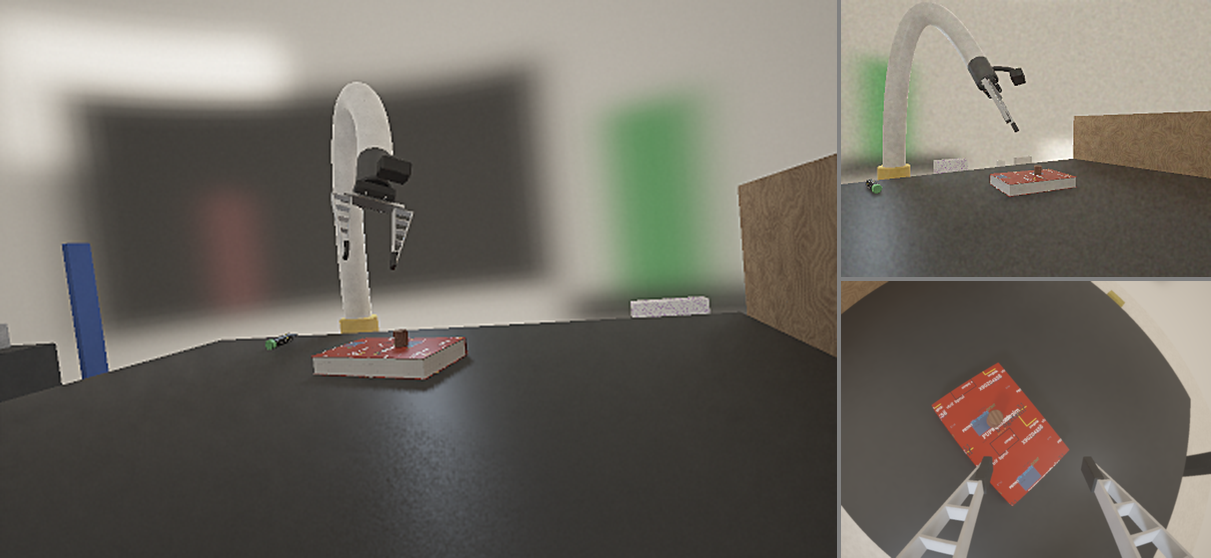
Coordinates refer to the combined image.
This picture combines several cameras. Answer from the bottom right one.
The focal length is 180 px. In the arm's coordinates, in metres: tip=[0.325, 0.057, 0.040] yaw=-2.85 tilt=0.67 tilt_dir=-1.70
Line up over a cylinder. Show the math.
Cylinder: at (994, 418)
Where the gripper would land if lowered straight down: (1005, 465)
Offset right in the image: about -0.020 m
Offset up in the image: about 0.059 m
Image right, in the arm's axes = (cos(yaw), sin(yaw)) = (cos(-2.85), sin(-2.85)) = (-0.958, -0.287)
Image up, in the arm's axes = (-sin(yaw), cos(yaw)) = (0.287, -0.958)
Move = offset right * image right + offset up * image up = -0.020 * (-0.958, -0.287) + 0.059 * (0.287, -0.958) = (0.036, -0.051) m
New position = tip + move = (0.325, 0.057) + (0.036, -0.051) = (0.361, 0.006) m
Distance to move = sqrt(0.036^2 + (-0.051)^2) = 0.062 m
Lined up already (within 0.02 m)? 0.062 >= 0.02, so no
